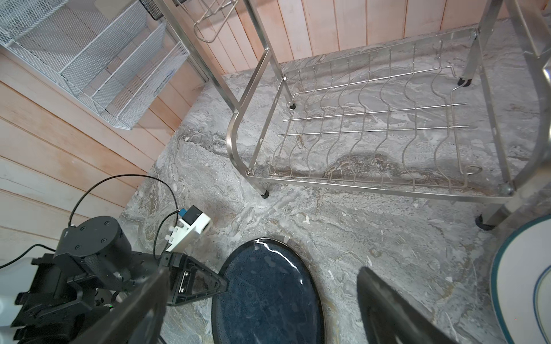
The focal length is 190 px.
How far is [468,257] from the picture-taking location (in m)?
0.223

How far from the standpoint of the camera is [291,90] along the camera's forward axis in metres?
0.527

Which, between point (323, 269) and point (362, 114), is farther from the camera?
point (362, 114)

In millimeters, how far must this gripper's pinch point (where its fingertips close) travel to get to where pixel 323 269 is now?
226

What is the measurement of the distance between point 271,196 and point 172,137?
49.2 cm

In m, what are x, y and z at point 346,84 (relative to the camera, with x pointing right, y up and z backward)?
(0.195, 0.181, -0.444)

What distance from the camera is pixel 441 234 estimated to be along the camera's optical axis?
0.242m

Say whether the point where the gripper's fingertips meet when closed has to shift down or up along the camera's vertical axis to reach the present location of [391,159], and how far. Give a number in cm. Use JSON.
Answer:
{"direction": "up", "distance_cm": 6.4}

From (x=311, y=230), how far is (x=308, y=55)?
507 mm

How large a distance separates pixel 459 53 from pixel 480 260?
346 millimetres

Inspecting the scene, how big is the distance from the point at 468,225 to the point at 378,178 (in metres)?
0.111

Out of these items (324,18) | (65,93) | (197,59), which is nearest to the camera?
(197,59)

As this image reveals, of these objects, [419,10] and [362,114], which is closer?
[362,114]

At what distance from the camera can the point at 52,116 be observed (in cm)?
51.6

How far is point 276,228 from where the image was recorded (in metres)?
0.346

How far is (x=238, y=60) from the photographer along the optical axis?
72.3cm

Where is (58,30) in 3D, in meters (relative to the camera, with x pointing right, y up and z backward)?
(-0.481, 0.307, -0.455)

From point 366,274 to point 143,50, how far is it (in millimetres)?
716

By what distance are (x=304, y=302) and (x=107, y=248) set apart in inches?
10.43

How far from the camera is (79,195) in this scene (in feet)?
1.930

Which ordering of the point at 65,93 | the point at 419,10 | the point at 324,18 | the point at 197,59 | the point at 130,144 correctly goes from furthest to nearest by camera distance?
the point at 130,144, the point at 65,93, the point at 324,18, the point at 419,10, the point at 197,59

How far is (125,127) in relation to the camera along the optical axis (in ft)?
1.842

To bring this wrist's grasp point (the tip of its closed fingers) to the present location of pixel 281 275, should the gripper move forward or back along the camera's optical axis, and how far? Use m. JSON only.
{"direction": "forward", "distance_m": 0.201}

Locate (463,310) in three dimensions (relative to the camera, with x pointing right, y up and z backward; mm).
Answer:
(215, -141, -205)

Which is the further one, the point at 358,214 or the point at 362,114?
the point at 362,114

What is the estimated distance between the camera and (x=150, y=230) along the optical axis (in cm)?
49.9

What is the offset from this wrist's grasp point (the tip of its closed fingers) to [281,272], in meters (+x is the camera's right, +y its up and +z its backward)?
(0.032, -0.100, -0.203)
